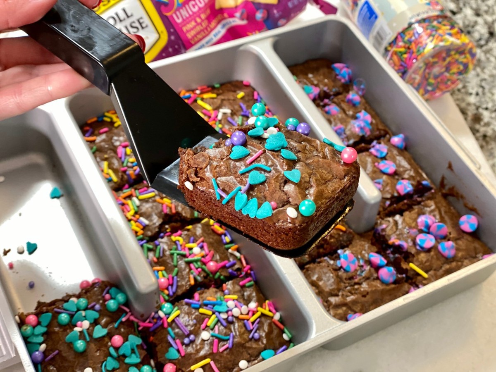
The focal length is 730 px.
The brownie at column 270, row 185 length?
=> 7.0 cm
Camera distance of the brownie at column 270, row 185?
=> 28.7 cm
